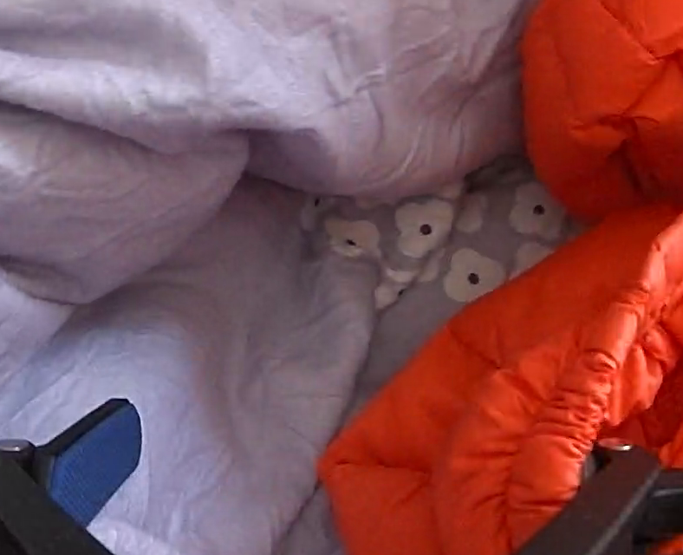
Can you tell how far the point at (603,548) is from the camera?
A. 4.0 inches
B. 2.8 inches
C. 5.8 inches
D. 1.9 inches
B.
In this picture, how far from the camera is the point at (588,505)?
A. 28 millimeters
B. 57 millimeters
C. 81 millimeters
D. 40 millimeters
C.
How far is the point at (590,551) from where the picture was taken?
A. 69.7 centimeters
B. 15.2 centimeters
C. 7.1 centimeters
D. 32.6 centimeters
C.
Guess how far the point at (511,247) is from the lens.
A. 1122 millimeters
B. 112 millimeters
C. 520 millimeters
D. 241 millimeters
D.
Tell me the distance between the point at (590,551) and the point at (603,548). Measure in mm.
3 millimeters
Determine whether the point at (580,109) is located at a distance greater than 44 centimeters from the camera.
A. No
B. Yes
A.
